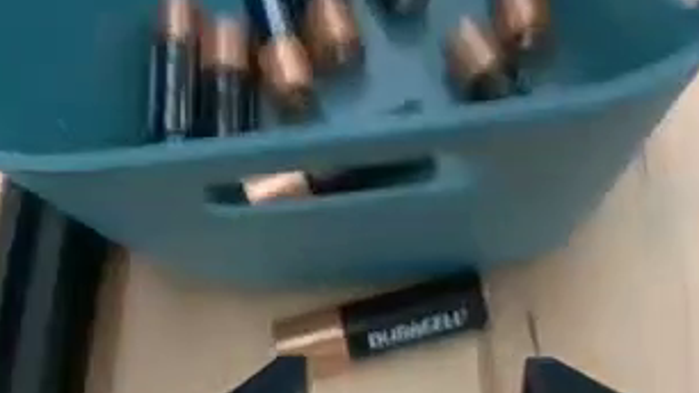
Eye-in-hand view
(1) Need depth of pixel (x=375, y=44) from the camera.
A: 5 centimetres
B: 22 centimetres
C: 46 centimetres
D: 11 centimetres
Solution: B
(2) Range to pixel (x=167, y=275)?
A: 19 centimetres
B: 9 centimetres
Solution: A
(3) Estimate depth: pixel (x=615, y=167).
A: 41 centimetres
B: 14 centimetres
C: 24 centimetres
D: 70 centimetres
Solution: B
(4) Please tell me whether pixel (x=101, y=245) or pixel (x=266, y=140) is farther from the camera.
A: pixel (x=101, y=245)
B: pixel (x=266, y=140)
Solution: A
(5) Range to pixel (x=496, y=385)?
A: 36 centimetres
B: 17 centimetres
Solution: B
(6) How far does the camera sit from pixel (x=407, y=74)?
A: 32 centimetres
B: 49 centimetres
C: 14 centimetres
D: 21 centimetres
Solution: D
(7) I need the actual distance from pixel (x=101, y=245) to pixel (x=375, y=44), not the on-screen one.
A: 10 centimetres
B: 6 centimetres
Solution: A
